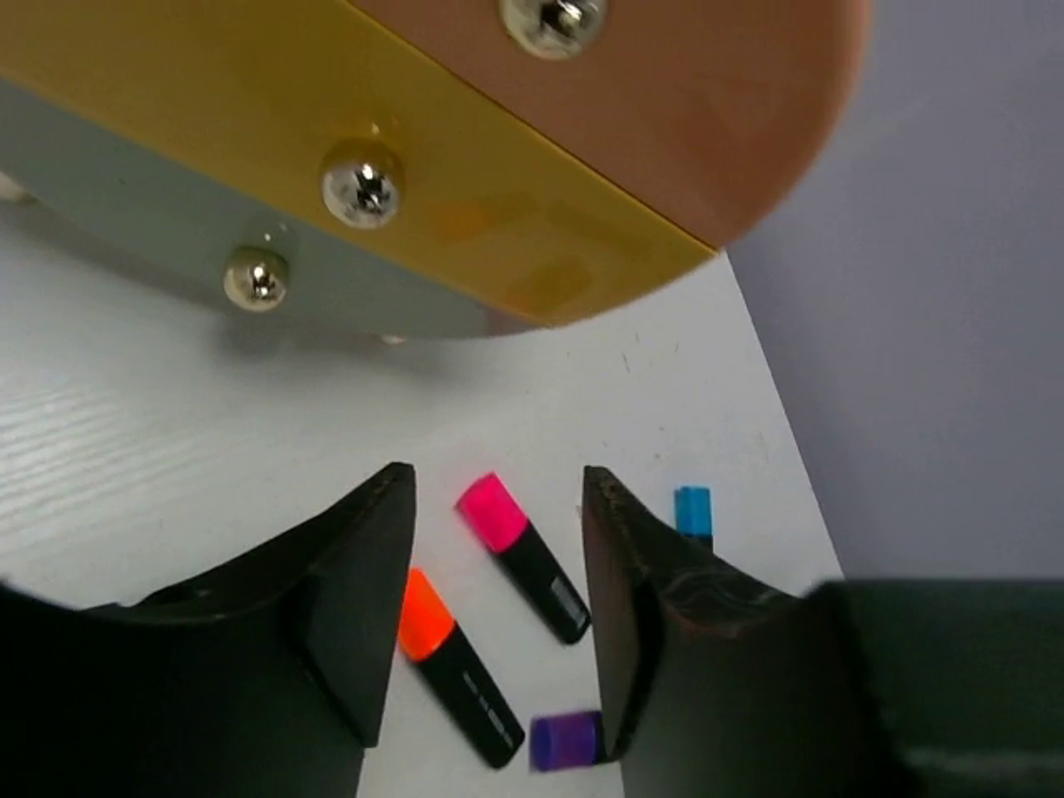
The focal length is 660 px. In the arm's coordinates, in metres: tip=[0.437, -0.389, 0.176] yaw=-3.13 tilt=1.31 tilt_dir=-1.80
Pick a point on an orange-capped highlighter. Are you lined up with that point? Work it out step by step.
Orange-capped highlighter: at (434, 640)
Spot straight below the gripper: (243, 542)
Gap right in the picture ≈ 0.085 m
Gap up in the picture ≈ -0.037 m
Picture right, in the arm's axes = (cos(yaw), sin(yaw)) = (cos(-3.13), sin(-3.13)) = (-1.000, -0.012)
Picture up, in the arm's axes = (-sin(yaw), cos(yaw)) = (0.012, -1.000)
Move = gap right · picture right + gap up · picture up = 0.085 · (-1.000, -0.012) + (-0.037) · (0.012, -1.000) = (-0.085, 0.036) m
New position = tip + move = (0.437, -0.389) + (-0.085, 0.036) = (0.352, -0.353) m
Length of the move = √((-0.085)² + 0.036²) = 0.092 m
Lined up (within 0.02 m)? 0.092 ≥ 0.02, so no
